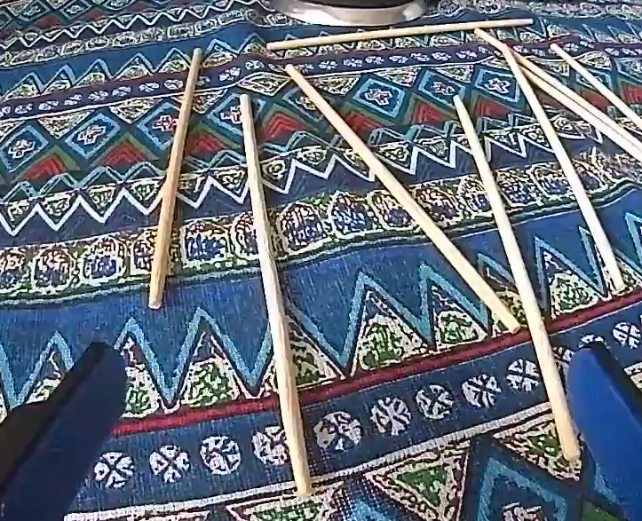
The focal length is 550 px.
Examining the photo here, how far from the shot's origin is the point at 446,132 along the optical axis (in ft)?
0.816

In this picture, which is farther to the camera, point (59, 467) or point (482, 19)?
point (482, 19)

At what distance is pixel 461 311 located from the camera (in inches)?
6.88

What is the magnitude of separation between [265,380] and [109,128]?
15.9cm

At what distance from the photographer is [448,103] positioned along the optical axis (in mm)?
270

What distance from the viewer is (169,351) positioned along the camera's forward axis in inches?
6.33

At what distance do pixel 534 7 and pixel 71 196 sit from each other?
1.257ft

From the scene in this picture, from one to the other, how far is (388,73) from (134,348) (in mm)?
209

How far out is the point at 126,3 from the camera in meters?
0.384

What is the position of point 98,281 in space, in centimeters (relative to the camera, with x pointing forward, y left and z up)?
(17.9, 7.7, -0.9)

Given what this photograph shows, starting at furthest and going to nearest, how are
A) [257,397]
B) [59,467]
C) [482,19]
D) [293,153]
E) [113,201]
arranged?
1. [482,19]
2. [293,153]
3. [113,201]
4. [257,397]
5. [59,467]

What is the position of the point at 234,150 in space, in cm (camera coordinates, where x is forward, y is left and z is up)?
(23.6, 3.8, 4.8)

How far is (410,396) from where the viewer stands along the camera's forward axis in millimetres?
151

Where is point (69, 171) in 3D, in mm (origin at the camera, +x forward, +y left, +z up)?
(222, 112, 37)

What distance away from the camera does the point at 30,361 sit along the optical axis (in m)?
0.154

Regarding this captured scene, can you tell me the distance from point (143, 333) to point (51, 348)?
32mm

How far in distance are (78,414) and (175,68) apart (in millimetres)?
252

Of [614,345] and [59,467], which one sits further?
[614,345]

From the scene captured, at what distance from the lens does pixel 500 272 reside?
0.186 meters

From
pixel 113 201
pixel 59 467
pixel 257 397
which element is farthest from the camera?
pixel 113 201

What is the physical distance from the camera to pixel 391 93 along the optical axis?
10.86 inches

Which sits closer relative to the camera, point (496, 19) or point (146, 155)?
point (146, 155)

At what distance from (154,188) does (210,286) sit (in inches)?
2.37
